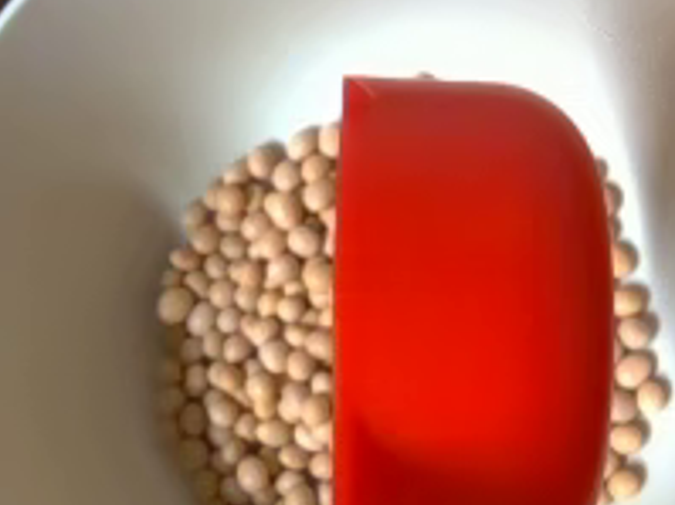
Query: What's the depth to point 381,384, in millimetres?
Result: about 91 millimetres
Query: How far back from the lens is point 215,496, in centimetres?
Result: about 24.5 centimetres
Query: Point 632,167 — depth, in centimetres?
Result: about 21.9 centimetres
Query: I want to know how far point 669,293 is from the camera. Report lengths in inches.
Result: about 8.6 inches
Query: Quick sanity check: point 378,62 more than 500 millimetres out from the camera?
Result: no
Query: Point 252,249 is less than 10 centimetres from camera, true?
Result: no
